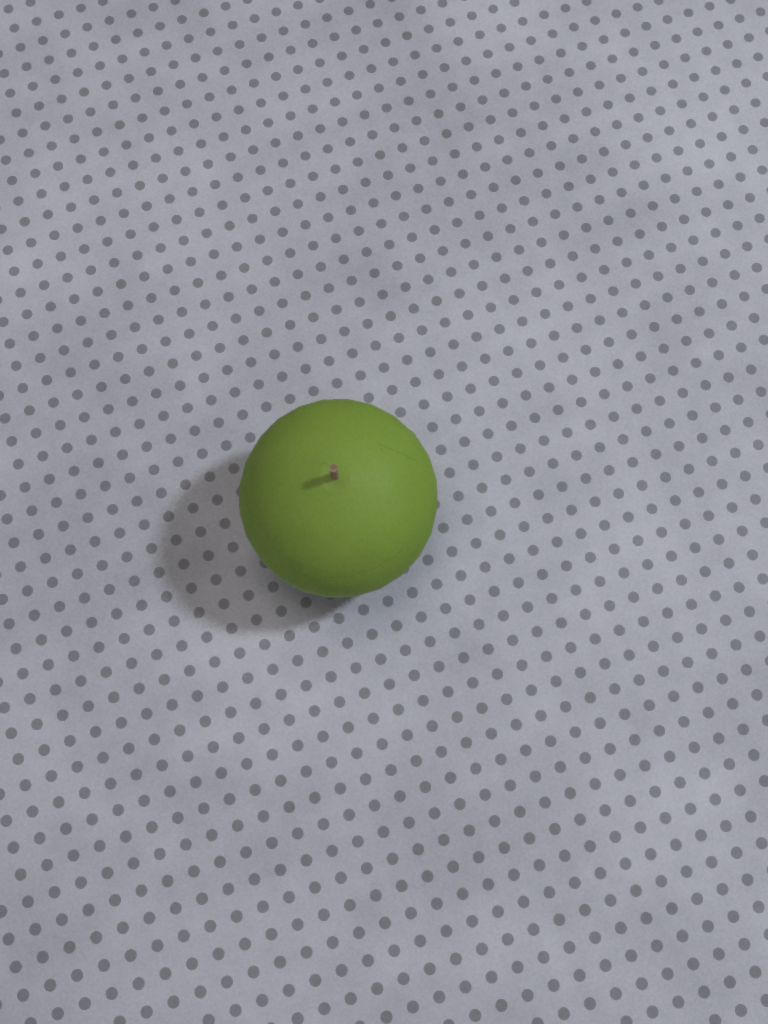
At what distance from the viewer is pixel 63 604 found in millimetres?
371

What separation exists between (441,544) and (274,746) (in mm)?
92

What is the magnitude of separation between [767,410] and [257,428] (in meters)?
0.189

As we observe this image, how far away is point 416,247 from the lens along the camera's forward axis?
1.312 ft

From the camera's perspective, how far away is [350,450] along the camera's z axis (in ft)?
1.053

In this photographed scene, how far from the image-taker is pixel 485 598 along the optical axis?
1.220 feet

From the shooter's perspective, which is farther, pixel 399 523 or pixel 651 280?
pixel 651 280

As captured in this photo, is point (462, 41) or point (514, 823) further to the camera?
point (462, 41)

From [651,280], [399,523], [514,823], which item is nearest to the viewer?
[399,523]

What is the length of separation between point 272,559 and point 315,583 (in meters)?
0.016

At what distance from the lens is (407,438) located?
0.334 m

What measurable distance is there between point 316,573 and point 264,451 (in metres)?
0.042

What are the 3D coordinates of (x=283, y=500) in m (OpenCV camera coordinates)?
(-0.031, -0.004, 0.320)

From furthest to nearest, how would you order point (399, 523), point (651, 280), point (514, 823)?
point (651, 280) > point (514, 823) > point (399, 523)

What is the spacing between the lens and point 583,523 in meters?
0.378

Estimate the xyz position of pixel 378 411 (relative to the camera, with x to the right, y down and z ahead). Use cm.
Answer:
(-0.2, -3.3, 33.8)

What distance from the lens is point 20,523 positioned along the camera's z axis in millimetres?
377

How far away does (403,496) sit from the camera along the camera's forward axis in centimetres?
32.3

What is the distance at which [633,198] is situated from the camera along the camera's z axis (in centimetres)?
40.4

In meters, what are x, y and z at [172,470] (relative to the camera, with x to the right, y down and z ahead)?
(-0.078, -0.015, 0.381)

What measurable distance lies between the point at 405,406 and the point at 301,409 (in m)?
0.061

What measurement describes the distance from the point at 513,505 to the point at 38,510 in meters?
0.173
